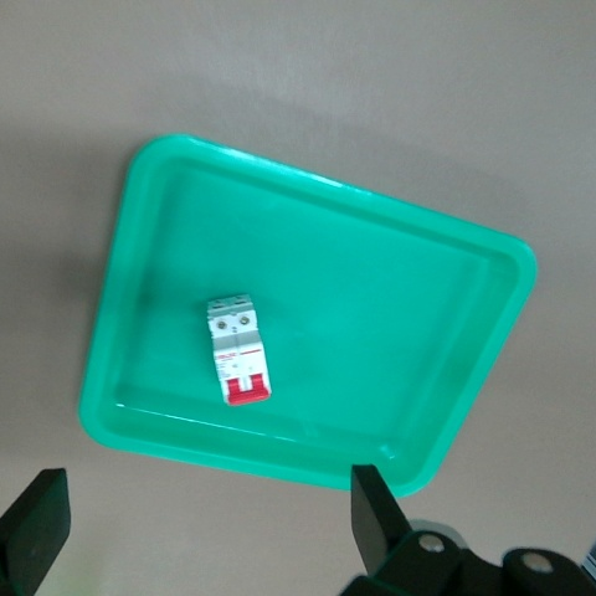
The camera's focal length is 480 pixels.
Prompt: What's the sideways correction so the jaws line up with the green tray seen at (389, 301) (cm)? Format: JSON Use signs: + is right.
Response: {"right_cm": 14.0}

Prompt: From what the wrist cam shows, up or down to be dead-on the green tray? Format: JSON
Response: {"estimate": "up"}

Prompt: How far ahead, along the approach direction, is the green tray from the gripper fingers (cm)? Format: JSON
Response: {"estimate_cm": 25.2}

